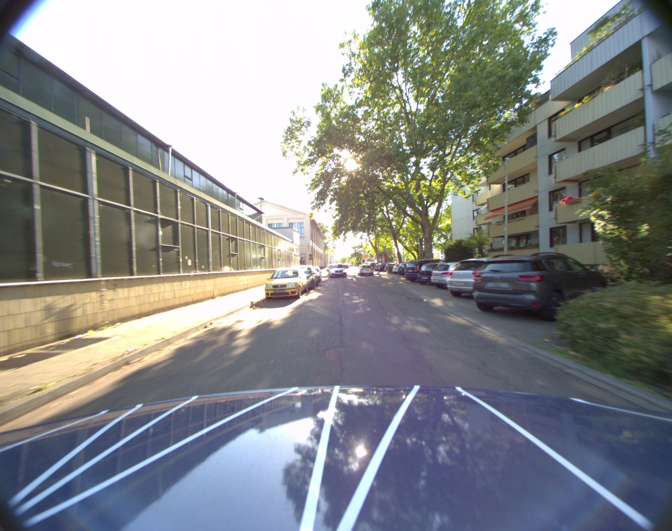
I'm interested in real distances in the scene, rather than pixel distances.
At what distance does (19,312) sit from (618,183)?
1735 centimetres

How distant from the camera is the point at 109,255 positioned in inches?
234

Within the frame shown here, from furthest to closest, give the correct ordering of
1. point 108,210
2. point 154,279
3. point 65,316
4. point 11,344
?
point 154,279
point 108,210
point 65,316
point 11,344

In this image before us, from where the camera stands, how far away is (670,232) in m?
7.36

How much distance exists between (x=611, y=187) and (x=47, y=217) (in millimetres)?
16770

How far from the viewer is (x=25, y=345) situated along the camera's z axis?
4.27 m

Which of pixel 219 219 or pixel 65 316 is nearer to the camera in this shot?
pixel 65 316

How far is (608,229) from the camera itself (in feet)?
29.5

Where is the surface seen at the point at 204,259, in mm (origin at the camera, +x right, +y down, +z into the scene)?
(-5641, -371, 9990)

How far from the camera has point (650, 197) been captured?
7811 mm

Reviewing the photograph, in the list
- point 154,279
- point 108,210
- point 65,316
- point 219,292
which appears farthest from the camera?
point 219,292

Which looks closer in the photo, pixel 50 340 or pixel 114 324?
pixel 50 340

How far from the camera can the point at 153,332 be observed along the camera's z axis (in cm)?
587

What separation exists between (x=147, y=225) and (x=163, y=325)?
10.2 feet

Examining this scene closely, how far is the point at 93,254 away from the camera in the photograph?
5570 millimetres

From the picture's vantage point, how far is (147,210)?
7.17 m

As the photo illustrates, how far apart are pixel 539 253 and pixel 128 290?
25.3 meters

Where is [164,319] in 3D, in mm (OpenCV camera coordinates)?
(-5335, 1584, 7291)

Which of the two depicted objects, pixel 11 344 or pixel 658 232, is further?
pixel 658 232

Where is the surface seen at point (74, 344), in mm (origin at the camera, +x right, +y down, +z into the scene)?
(-5595, 1616, 5015)

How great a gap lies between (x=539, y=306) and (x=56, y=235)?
10683 mm

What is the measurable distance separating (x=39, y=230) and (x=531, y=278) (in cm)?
1059

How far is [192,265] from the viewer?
9.30 metres
